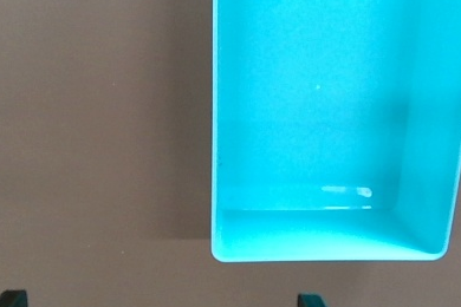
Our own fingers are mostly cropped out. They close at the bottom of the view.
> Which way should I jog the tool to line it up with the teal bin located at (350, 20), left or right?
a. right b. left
a
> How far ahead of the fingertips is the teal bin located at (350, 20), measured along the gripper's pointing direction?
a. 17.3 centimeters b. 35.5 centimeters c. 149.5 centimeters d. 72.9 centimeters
b
